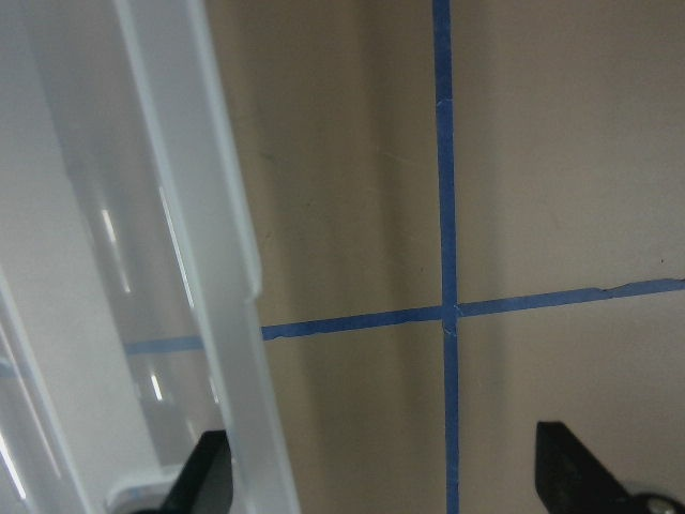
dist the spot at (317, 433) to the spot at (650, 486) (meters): 0.280
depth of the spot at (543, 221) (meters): 0.322
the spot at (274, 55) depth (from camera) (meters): 0.277
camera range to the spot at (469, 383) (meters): 0.354
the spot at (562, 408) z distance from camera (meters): 0.368
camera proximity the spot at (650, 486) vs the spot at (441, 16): spot at (441, 16)
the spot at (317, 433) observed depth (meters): 0.354
